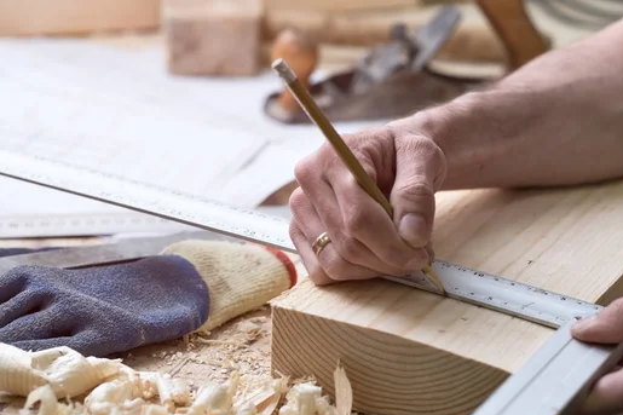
[request] is the yellow pencil thinner than 2 cm across
Return a boolean.
[reply] true
[request] Say which is more distant from the camera: the knitted glove cuff or the yellow pencil.
[reply] the knitted glove cuff
[request] What's the end-to-end length of the yellow pencil?
[reply] 16.0 cm
